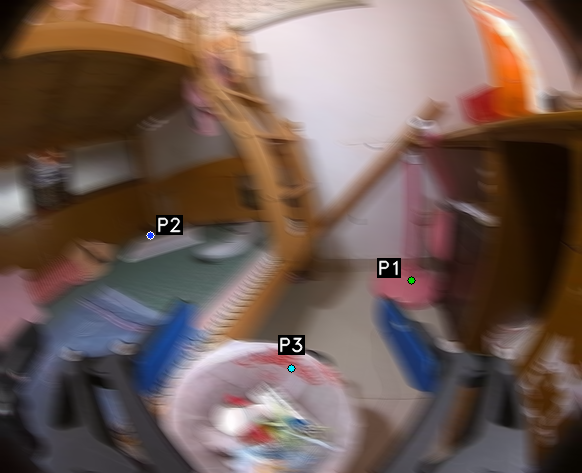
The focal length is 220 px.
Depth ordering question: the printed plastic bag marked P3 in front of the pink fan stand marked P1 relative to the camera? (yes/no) Yes
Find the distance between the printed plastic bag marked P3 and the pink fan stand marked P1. 901 millimetres
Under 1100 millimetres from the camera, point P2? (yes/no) No
